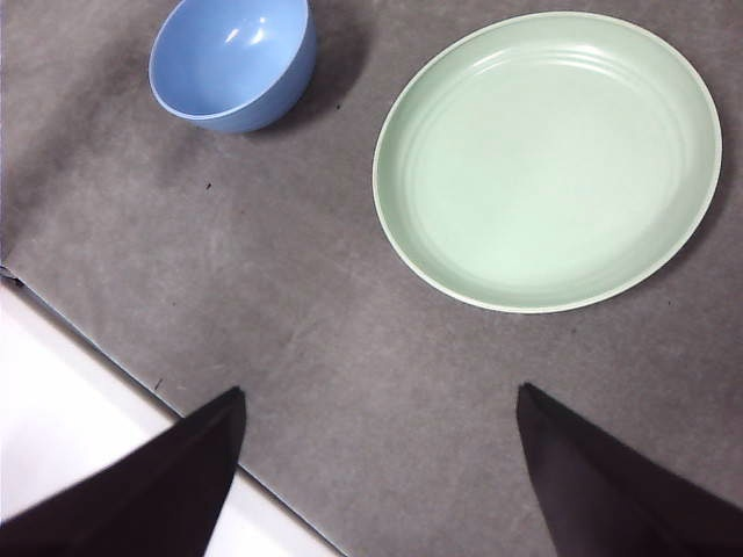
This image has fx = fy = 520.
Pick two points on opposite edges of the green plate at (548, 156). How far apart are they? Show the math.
Actual size ≈ 19.9 cm
Opposite edges: (374, 162), (720, 162)
Apparent size = 720 − 374 = 346 px
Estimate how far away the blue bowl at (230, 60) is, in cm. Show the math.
Actual size ≈ 12.7 cm
Opposite edges: (150, 66), (314, 66)
Apparent size = 314 − 150 = 164 px
Distance from the camera = focal length × actual size ÷ apparent size = 520 × 12.7 ÷ 164 = 40.3 cm
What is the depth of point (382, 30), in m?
0.415
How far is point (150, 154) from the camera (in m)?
0.455
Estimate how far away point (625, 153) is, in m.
0.322
